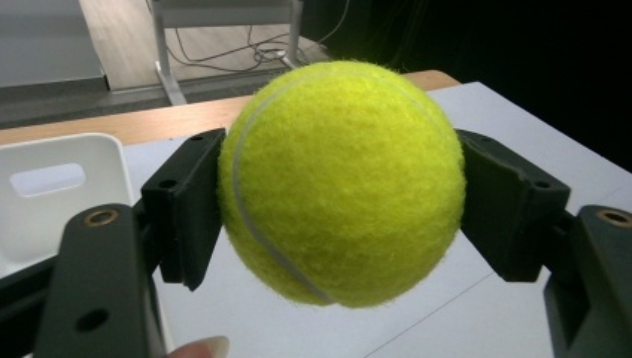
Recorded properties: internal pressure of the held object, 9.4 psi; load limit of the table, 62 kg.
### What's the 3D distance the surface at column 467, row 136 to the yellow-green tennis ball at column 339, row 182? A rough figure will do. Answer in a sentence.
I'd say 52 millimetres.

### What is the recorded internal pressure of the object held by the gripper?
9.4 psi

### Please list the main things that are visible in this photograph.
Tennis ball, gripper jaws, white container, table, cables, fingertip

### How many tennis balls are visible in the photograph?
One

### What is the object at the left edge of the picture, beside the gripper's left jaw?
A white plastic container

